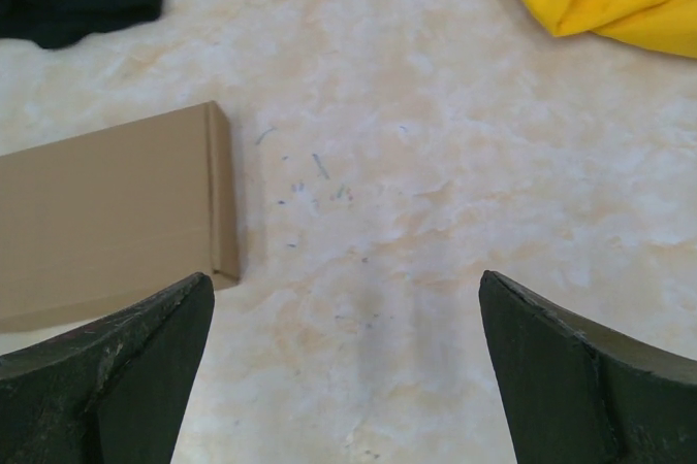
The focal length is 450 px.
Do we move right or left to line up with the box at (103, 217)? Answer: left
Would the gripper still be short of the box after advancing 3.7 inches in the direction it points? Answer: Yes
